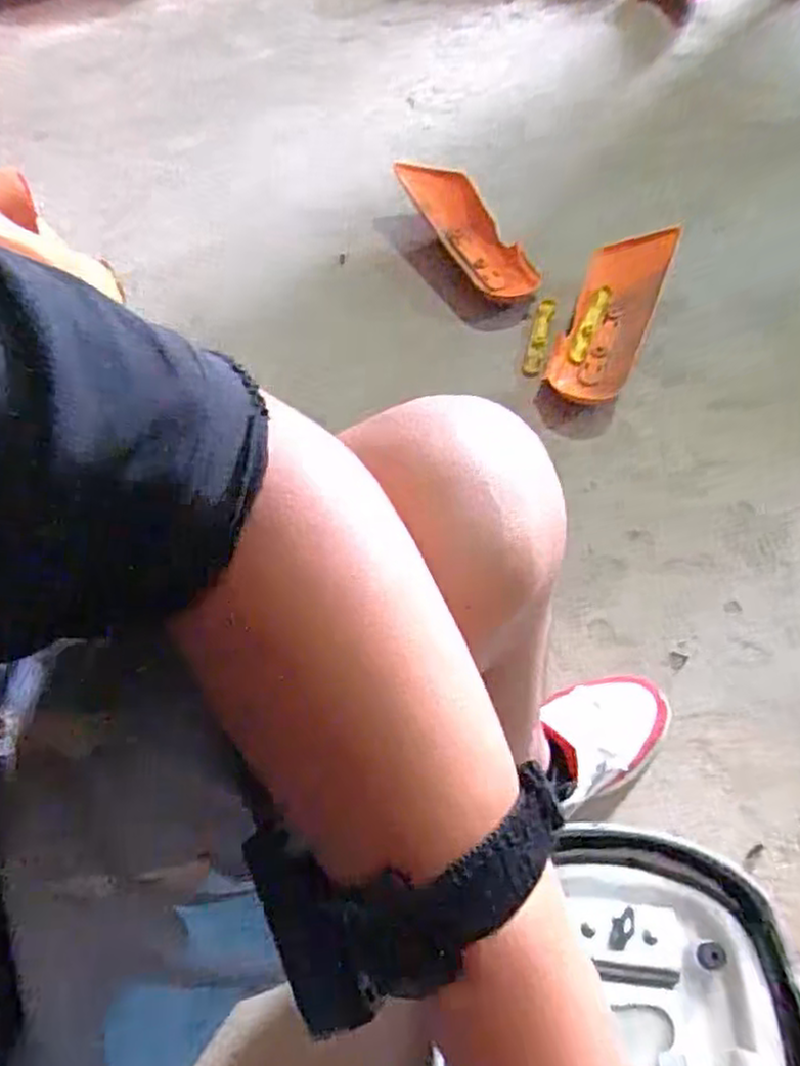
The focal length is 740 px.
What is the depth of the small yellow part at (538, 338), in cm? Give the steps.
Edge pixels: (548, 298), (530, 377)
Physical size ≈ 11.9 cm
Size in pixels = sqrt((548 - 530)^2 + (377 - 298)^2) = 81 px
Distance = focal length * physical size / size in pixels = 740 * 11.9 / 81 = 108.7 cm
